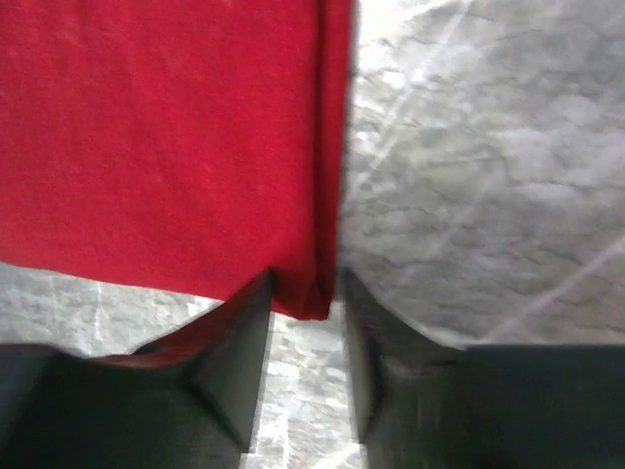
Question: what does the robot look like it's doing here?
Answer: It looks like the gripper is at the corner of a piece of fabric, probably to grasp or fold it.

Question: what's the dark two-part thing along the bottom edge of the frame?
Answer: the gripper's fingers

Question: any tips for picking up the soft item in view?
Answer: pinch the corner and lift slowly

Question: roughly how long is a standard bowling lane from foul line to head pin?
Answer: It's about 18.3 m (60 ft) from the foul line to the head pin.

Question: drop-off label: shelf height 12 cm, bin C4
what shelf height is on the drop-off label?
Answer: 12 cm

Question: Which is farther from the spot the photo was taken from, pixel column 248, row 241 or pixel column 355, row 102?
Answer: Pixel column 248, row 241

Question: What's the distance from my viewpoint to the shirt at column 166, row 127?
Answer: 135 mm

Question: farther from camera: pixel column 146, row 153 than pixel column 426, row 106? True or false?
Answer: True

